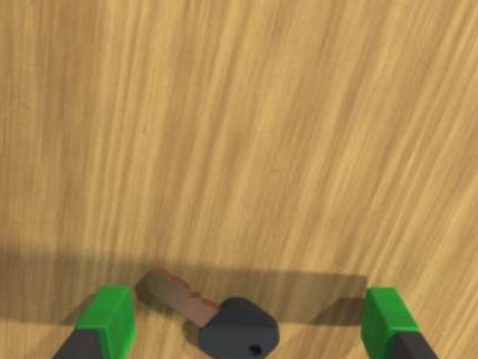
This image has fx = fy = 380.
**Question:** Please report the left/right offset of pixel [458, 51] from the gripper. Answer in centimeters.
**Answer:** 5 cm right

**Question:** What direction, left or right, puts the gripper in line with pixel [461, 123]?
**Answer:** right

